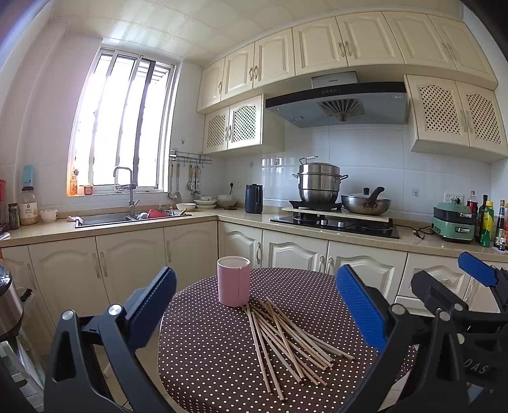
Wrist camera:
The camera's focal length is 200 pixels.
The distance between the camera and the round table at <206, 355> comes out to 27.6 cm.
The distance between the camera and the upright pink cup at <234, 280> comes out to 43.8 cm.
The distance between the camera and the L-shaped kitchen counter at <248, 219> comes out to 127.3 cm.
The distance between the camera and the dark kettle at <253, 198> comes out to 152.1 cm.
Measured across, the upright pink cup at <234, 280> comes to 7.8 cm.
